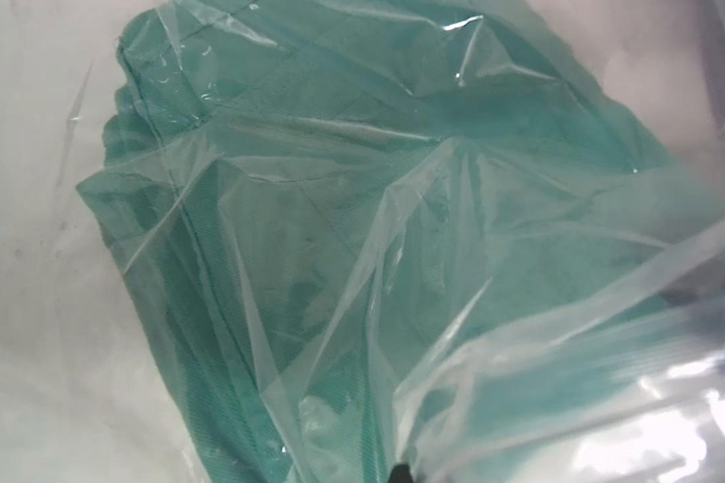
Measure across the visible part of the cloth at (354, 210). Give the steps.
True span ≈ 27.7 cm
Endpoints: (165, 382), (552, 33)
Span in the image = √((552 - 165)² + (382 - 33)²) = 521 px
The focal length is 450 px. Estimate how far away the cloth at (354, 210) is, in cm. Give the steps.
Depth = focal length × true span / span in the image = 450 × 27.7 / 521 = 23.9 cm
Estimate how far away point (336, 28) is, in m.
0.255
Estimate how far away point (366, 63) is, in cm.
24.9
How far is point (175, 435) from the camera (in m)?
0.235
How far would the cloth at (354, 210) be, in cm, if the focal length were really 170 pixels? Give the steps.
Depth = focal length × true span / span in the image = 170 × 27.7 / 521 = 9.0 cm
